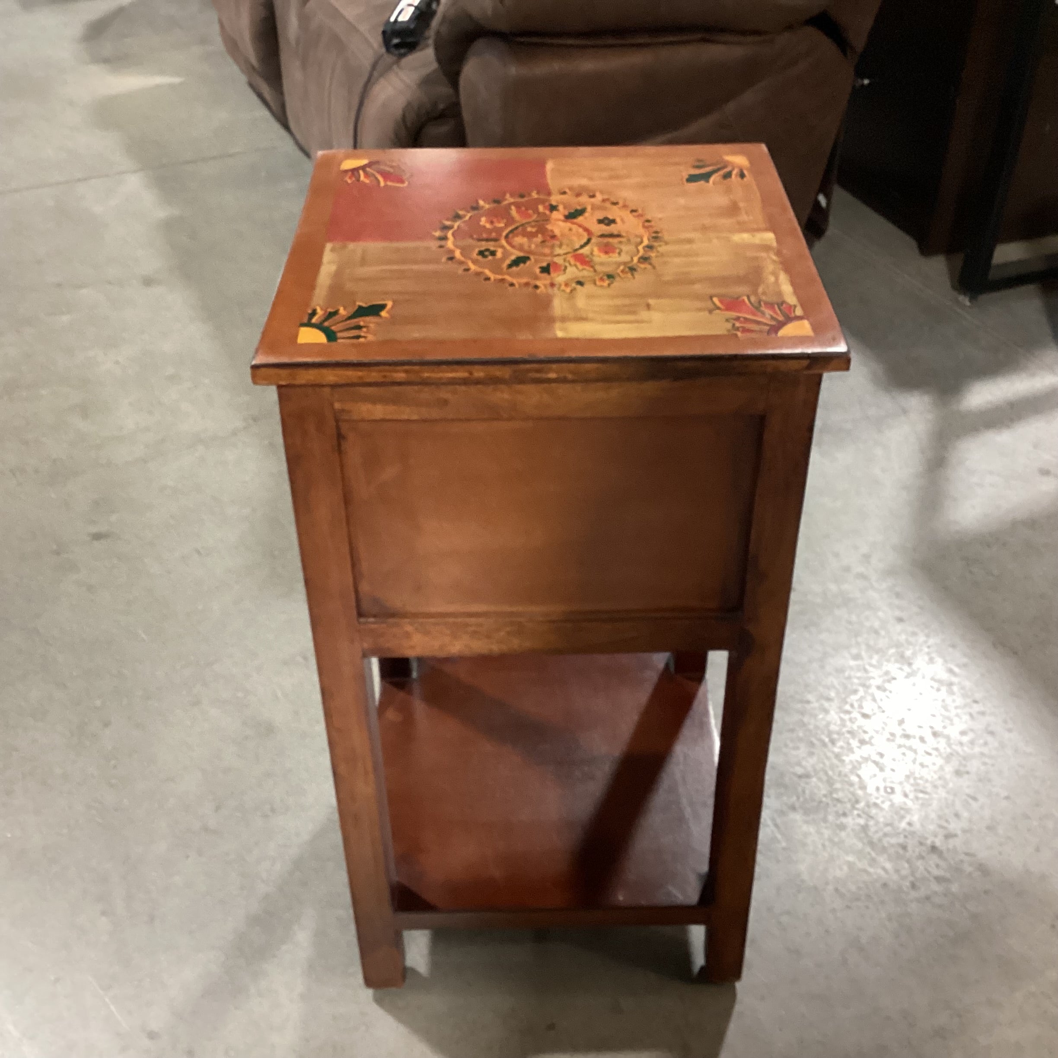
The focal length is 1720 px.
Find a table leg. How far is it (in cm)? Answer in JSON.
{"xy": [756, 672], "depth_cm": 141.8}
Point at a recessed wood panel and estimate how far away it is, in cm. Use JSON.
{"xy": [550, 513], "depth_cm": 135.3}
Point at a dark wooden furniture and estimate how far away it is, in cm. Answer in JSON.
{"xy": [545, 520], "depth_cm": 135.5}
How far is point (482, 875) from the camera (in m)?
1.66
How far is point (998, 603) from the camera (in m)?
2.11
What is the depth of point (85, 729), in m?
1.94
